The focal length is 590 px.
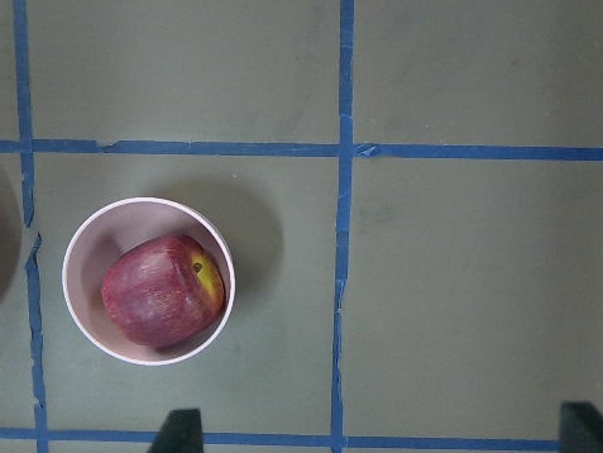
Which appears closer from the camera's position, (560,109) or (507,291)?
(560,109)

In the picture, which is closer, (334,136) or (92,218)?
(92,218)

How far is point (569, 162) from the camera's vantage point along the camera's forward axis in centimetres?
43.3

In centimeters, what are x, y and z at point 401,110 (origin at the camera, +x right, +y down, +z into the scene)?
(7.5, -8.7, 43.4)

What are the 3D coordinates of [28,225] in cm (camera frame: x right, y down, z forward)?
(-21.2, -0.1, 46.8)

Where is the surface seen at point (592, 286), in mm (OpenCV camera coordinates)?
(228, 47, 450)

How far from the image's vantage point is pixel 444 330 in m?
0.464

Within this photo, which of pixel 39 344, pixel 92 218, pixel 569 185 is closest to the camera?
pixel 92 218

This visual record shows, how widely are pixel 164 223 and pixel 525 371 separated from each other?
30.9 centimetres

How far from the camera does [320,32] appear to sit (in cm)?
42.7

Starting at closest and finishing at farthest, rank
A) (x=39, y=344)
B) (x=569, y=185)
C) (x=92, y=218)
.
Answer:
(x=92, y=218), (x=569, y=185), (x=39, y=344)

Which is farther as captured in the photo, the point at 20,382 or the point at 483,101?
the point at 20,382

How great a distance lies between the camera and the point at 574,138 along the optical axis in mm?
429

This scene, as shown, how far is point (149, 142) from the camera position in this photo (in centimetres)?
45.1

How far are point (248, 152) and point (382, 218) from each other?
0.114 m

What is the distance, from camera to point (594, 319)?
1.492 feet

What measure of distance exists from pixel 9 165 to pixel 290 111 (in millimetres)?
220

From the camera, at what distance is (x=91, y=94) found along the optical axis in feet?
1.465

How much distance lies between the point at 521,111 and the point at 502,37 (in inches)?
2.23

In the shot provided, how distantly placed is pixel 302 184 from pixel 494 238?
15.4 cm

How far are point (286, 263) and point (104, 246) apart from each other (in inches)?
5.35

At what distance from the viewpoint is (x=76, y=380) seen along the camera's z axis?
492mm

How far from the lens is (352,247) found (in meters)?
0.456
